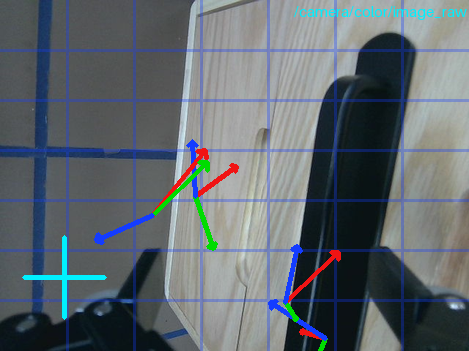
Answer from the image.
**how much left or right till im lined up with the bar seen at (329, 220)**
Right 28mm

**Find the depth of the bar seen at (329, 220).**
151mm

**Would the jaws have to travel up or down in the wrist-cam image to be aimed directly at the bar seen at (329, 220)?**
Up

